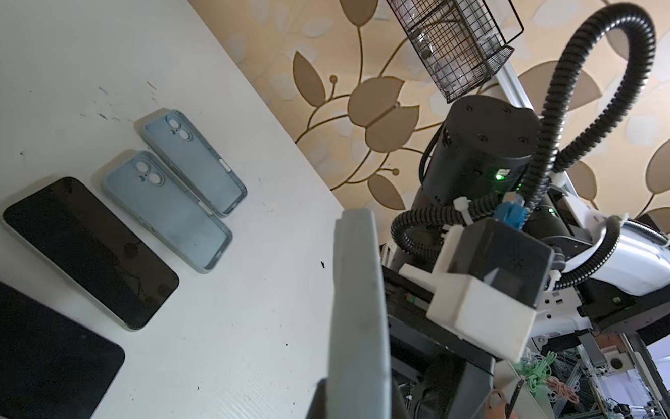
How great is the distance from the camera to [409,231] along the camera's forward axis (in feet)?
0.793

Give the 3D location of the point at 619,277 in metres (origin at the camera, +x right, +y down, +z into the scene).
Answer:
(0.306, 0.068, 0.341)

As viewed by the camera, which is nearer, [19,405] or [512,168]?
[512,168]

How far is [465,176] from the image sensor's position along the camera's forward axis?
205mm

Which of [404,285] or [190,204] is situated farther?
[190,204]

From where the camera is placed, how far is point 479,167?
7.74 inches

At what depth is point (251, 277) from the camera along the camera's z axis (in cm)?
47.8

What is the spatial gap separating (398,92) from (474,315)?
626 millimetres

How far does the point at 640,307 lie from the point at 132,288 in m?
0.563

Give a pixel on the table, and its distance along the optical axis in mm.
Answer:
(31, 34), 394 mm

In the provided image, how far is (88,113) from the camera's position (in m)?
0.404

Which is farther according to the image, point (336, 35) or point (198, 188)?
point (336, 35)

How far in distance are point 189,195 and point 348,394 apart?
438mm

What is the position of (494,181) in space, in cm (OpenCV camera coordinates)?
(9.7, -1.6, 19.7)

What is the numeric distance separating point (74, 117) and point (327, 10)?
1.522ft

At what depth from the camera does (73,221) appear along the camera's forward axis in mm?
334

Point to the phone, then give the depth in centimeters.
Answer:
[354,302], 7.4 centimeters

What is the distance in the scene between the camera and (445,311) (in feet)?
0.433

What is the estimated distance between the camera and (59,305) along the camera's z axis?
1.009 feet
